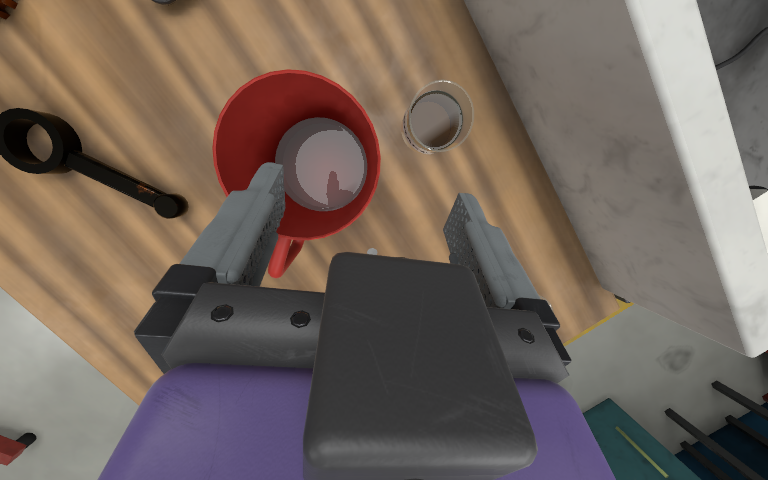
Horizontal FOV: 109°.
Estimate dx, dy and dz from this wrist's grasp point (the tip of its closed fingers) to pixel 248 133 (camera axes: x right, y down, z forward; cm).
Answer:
(-9.9, -6.1, 5.9)

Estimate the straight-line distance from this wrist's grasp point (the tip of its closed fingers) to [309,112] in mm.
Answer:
158

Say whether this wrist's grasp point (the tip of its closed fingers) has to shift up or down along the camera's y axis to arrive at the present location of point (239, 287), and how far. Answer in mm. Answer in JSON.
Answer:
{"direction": "down", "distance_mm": 35}

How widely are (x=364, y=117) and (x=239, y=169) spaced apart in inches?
4.13

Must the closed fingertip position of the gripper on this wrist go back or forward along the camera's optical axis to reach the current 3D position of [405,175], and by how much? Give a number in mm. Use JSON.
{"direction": "forward", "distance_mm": 183}

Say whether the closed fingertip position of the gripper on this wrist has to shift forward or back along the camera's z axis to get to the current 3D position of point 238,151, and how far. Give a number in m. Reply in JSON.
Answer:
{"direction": "forward", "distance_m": 0.052}

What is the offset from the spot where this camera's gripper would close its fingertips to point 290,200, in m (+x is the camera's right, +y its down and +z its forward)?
(-0.092, -0.019, 0.135)

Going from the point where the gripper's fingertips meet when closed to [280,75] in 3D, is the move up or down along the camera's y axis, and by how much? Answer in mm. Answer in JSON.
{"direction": "up", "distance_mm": 81}

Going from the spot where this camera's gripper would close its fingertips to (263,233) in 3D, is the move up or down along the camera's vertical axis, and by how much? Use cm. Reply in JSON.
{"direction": "down", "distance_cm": 2.0}

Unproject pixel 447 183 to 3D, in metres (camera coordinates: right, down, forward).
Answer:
(0.080, -0.071, 0.346)

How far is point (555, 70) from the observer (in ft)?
0.814

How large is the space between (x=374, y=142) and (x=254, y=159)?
11.5cm

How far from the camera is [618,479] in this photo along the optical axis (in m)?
1.320

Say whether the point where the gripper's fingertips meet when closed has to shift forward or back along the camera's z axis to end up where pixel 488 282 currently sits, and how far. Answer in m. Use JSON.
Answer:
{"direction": "back", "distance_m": 0.048}

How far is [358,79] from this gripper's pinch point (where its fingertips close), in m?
0.223

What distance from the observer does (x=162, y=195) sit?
0.303m

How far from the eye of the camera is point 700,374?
164.1cm

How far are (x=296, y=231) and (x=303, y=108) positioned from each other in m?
0.118

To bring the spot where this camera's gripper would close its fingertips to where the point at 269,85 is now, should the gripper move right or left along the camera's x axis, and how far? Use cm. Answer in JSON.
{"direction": "left", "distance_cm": 6.9}

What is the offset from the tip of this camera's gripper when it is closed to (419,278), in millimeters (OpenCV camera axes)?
(14, 30, -102)
